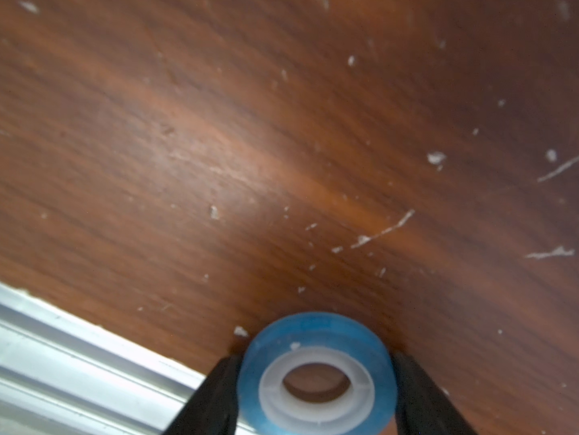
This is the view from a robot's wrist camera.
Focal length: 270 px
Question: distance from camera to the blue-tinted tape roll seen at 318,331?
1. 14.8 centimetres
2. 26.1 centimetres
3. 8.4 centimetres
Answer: 3

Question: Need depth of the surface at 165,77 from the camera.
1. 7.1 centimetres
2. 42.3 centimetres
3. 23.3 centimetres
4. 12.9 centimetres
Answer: 1

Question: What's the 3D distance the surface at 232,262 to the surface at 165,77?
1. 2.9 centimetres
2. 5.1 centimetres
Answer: 2

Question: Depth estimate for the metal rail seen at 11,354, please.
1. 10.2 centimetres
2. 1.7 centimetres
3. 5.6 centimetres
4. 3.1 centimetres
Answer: 1

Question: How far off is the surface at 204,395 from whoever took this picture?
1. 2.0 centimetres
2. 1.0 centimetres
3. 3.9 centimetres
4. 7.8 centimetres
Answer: 4

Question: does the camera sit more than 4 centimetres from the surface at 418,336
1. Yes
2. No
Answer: 1

